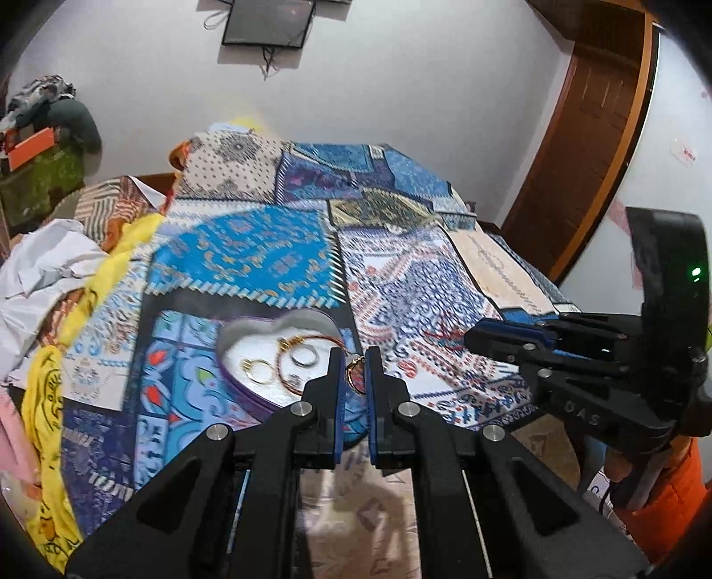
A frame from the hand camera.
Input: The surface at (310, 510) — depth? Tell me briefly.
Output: Estimated at 126 millimeters.
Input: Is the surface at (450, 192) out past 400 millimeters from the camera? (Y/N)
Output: Y
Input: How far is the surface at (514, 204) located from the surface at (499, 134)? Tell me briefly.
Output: Just about 644 millimeters.
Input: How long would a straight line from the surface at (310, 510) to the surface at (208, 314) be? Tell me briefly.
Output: About 183 millimeters, straight-line.
